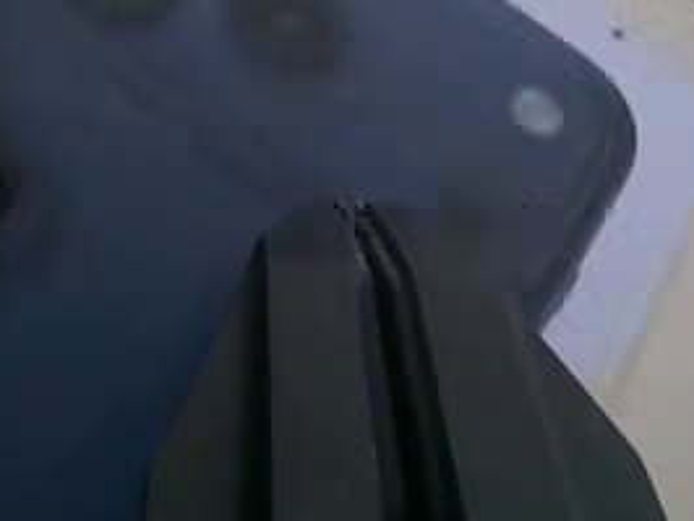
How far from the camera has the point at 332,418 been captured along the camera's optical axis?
0.211ft

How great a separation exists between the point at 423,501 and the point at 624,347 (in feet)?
0.248

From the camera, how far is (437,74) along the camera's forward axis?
12.3cm

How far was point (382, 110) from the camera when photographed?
0.118 m

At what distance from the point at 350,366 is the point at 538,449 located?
13mm

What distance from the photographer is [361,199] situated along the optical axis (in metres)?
0.111

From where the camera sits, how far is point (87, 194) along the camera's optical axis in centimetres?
10.0

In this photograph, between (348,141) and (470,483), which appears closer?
(470,483)

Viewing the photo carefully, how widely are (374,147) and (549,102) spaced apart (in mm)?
25

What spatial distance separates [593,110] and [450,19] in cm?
2.1

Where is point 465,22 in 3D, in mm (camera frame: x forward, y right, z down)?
(129, 15, -30)

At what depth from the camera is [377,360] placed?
0.233 feet

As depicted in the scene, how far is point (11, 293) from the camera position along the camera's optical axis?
9.4 cm

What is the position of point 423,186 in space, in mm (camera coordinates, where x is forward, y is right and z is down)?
(115, 8, -8)

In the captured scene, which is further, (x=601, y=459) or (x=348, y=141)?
(x=348, y=141)

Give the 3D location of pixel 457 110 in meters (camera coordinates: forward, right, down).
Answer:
(0.122, 0.013, -0.018)

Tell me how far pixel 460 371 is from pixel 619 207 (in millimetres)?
81

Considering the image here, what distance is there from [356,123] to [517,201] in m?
0.020

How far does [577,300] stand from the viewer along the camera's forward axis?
0.132 meters

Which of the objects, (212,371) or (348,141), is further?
(348,141)

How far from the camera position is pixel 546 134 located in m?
0.124
